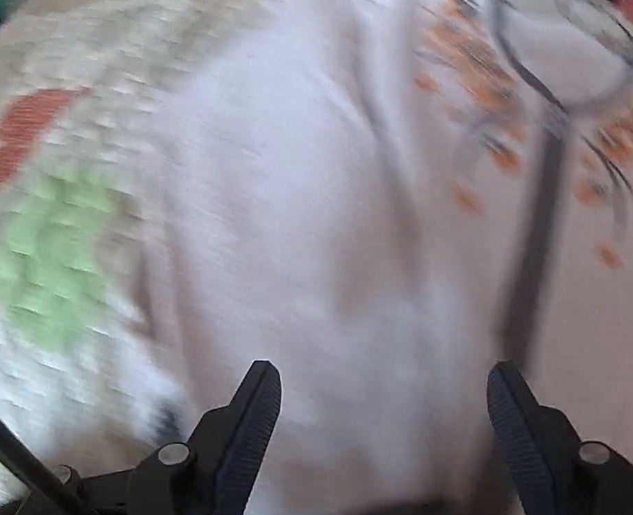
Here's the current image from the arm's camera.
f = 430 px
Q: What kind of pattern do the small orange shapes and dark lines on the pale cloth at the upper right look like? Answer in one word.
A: floral
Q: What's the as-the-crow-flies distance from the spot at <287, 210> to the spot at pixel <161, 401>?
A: 110 mm.
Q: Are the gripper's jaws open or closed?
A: The gripper's jaws are open, with a wide gap between them.
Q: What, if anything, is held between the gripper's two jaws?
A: nothing is gripped
